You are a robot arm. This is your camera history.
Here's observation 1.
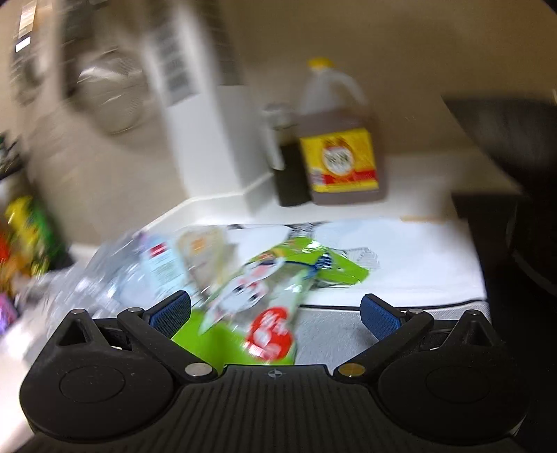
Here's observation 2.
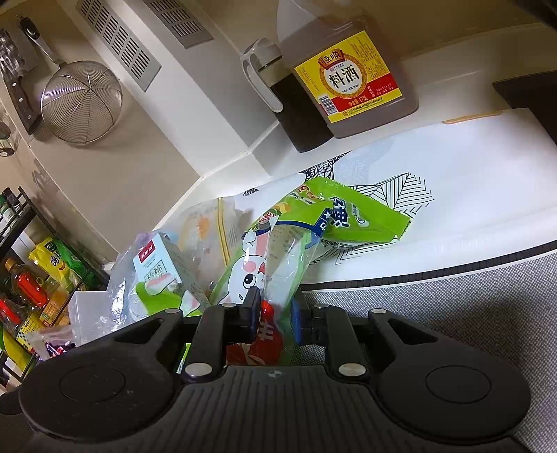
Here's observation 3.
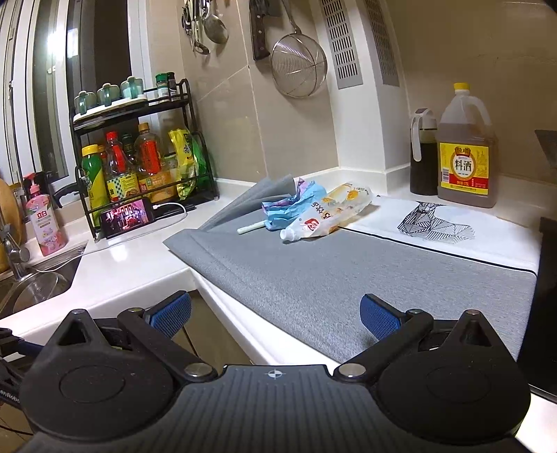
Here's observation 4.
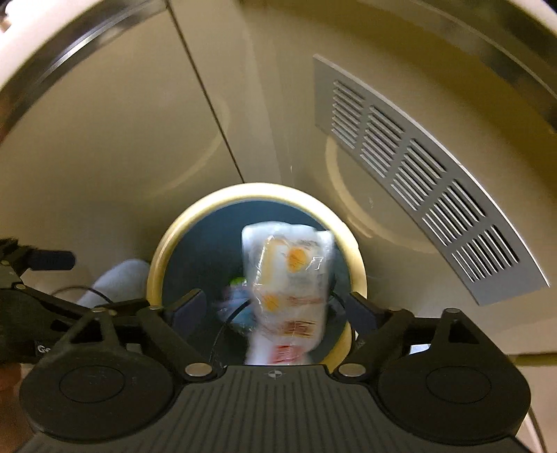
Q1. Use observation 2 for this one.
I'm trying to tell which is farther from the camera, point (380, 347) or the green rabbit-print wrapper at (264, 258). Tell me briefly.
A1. The green rabbit-print wrapper at (264, 258) lies farther out.

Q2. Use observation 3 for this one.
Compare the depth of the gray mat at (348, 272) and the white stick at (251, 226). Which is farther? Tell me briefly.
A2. The more distant is the white stick.

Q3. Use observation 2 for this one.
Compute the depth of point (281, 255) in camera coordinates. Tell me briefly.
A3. About 14 cm.

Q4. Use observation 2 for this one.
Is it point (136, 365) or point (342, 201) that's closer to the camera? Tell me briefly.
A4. It looks like point (136, 365) is nearer.

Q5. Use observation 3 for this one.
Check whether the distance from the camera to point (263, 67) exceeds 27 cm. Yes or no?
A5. yes

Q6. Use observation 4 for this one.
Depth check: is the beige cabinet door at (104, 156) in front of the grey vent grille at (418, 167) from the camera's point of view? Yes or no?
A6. no

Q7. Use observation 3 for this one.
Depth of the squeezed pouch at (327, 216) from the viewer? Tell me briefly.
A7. Looks like 42 cm.

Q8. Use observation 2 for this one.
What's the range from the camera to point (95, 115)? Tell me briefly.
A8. It's roughly 33 cm from the lens.

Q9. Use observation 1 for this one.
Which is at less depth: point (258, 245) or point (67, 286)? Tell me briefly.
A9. Point (67, 286) is closer.

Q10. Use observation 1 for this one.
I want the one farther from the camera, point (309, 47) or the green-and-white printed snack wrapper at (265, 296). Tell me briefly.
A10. That's point (309, 47).

